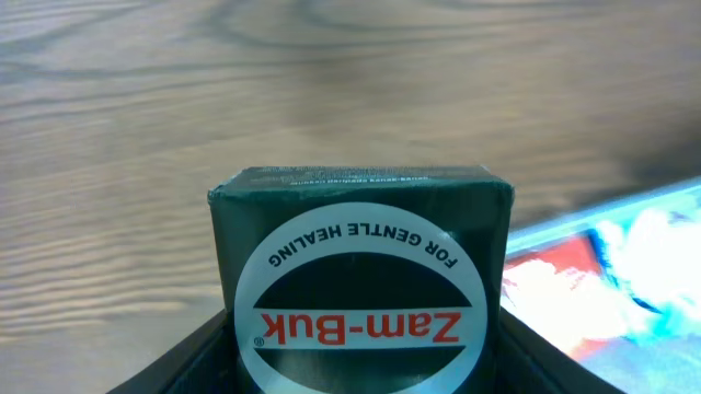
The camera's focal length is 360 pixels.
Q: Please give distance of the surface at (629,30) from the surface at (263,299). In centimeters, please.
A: Estimated: 41.7 centimeters.
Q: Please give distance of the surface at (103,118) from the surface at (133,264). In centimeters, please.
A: Estimated: 13.9 centimeters.
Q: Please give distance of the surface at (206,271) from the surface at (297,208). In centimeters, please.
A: Estimated: 28.8 centimeters.
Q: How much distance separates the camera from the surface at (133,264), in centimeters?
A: It's roughly 32.1 centimeters from the lens.
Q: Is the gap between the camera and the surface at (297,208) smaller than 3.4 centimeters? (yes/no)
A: no
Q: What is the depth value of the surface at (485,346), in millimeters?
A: It's roughly 75 millimeters from the lens.
